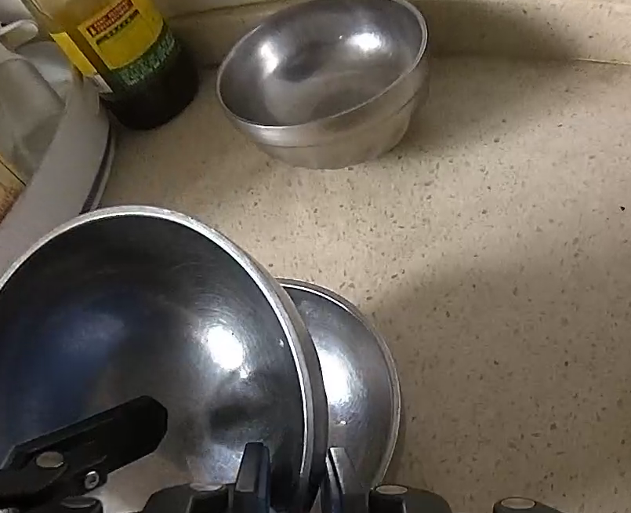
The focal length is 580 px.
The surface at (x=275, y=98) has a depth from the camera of 31.4 cm.
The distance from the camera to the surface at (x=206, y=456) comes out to 15.2 cm.
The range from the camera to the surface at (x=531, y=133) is 28.9 cm.
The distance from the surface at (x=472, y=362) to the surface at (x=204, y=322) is 12.7 cm.
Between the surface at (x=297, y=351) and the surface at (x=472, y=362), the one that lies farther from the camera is the surface at (x=472, y=362).
